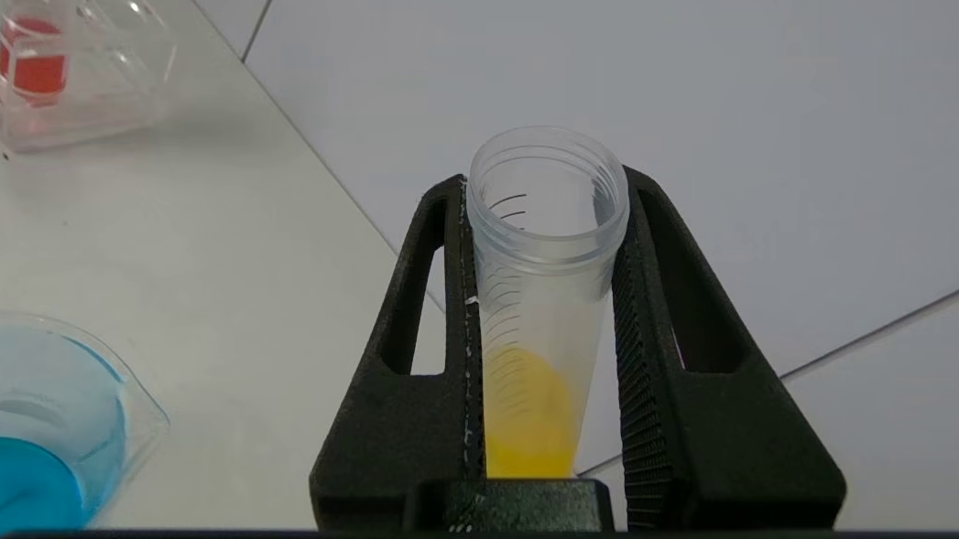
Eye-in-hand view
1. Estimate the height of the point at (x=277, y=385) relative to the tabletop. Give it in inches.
It's 0.0 inches up.
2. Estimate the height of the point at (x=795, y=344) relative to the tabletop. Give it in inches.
It's 7.2 inches up.
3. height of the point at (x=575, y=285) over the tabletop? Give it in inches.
Its height is 9.7 inches.
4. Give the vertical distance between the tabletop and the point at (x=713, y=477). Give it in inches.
It's 10.6 inches up.
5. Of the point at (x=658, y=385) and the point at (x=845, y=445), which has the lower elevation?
It's the point at (x=845, y=445).
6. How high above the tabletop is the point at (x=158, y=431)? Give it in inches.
Its height is 0.0 inches.
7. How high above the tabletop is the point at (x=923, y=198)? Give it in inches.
It's 10.7 inches up.
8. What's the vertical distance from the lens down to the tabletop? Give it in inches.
It's 12.2 inches up.
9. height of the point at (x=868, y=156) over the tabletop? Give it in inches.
Its height is 10.5 inches.
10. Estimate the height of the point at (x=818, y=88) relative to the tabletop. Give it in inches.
It's 10.7 inches up.
